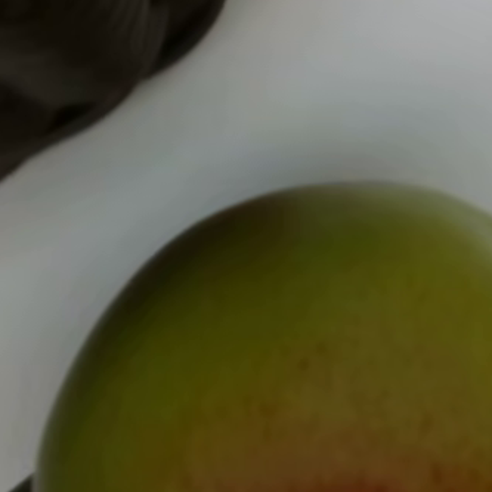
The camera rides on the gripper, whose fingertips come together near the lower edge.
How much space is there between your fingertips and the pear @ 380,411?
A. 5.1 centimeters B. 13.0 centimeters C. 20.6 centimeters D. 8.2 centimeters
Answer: A
